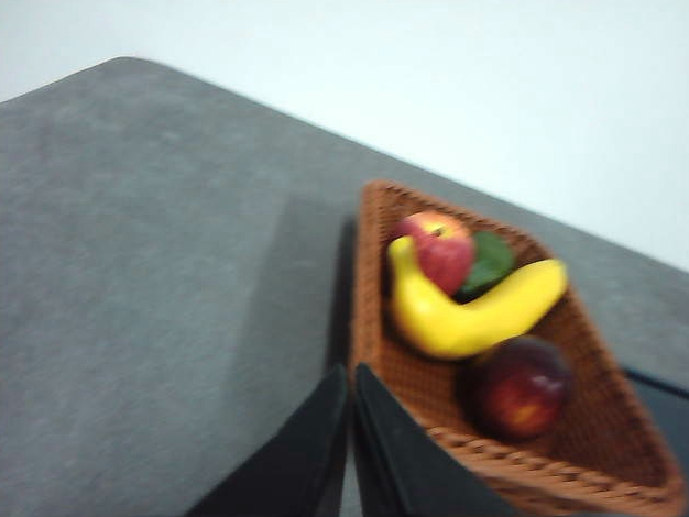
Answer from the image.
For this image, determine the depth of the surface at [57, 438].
22.8 cm.

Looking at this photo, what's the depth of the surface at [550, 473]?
23.8 cm.

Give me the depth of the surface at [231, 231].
41.5 cm.

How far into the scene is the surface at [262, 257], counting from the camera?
40.0 cm.

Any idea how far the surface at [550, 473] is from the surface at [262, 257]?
25.2 cm.

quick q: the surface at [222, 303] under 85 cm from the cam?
Yep.

